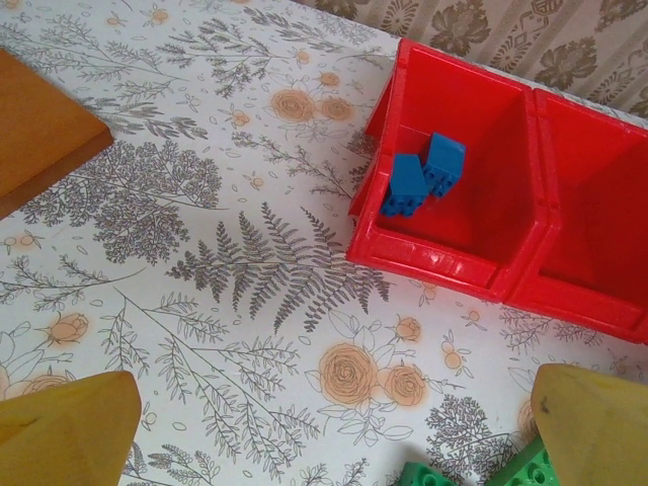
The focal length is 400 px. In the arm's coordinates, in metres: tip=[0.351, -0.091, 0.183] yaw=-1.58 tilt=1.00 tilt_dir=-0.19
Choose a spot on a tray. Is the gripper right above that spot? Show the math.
Tray: pixel (435, 265)
Going straight down, the gripper lands at: (259, 437)
Gap right in the image ≈ 0.110 m
Gap up in the image ≈ 0.106 m
Image right, in the arm's axes = (cos(yaw), sin(yaw)) = (cos(-1.58), sin(-1.58)) = (-0.009, -1.000)
Image up, in the arm's axes = (-sin(yaw), cos(yaw)) = (1.000, -0.009)
Move = gap right × image right + gap up × image up = 0.110 × (-0.009, -1.000) + 0.106 × (1.000, -0.009) = (0.105, -0.111) m
Goal = tip + move = (0.351, -0.091) + (0.105, -0.111) = (0.456, -0.202) m
Distance to move = √(0.105² + (-0.111)²) = 0.153 m
Lined up (within 0.02 m)? 0.153 ≥ 0.02, so no
